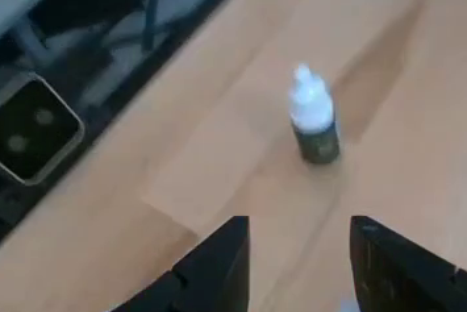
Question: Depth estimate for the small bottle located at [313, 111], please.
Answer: 169 millimeters.

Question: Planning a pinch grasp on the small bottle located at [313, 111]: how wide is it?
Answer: 17 millimeters.

